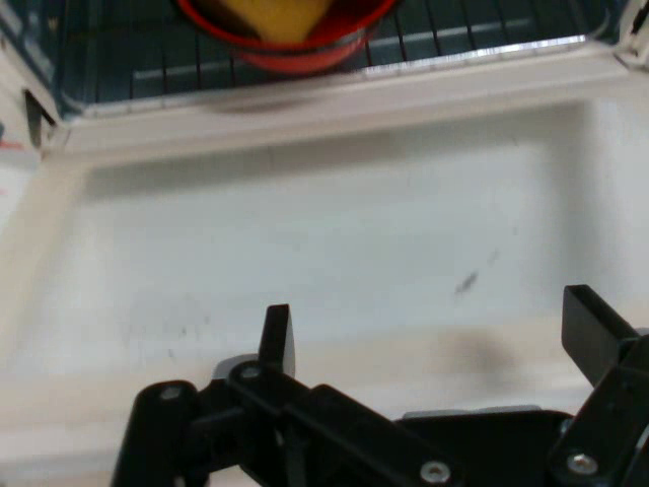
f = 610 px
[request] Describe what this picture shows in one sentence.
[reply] A black robot gripper is in front of a white, lowered door, with a red bowl holding something yellow on a dark wire rack beyond it.
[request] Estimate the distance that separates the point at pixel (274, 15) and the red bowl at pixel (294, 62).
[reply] 3.5cm
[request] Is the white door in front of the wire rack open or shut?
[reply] The door is open.
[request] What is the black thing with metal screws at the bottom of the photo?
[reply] A robot gripper
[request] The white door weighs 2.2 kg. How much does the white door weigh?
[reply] The white door weighs 2.2 kg.
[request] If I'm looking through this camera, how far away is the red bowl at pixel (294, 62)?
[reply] 35.9cm
